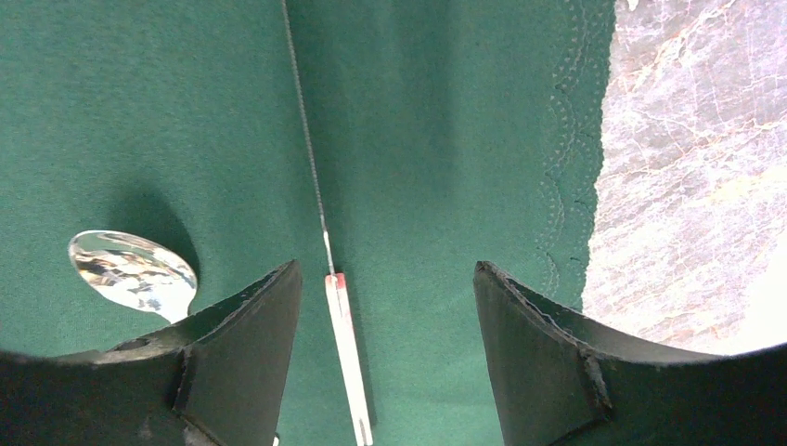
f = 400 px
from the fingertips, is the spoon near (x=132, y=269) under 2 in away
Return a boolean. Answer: false
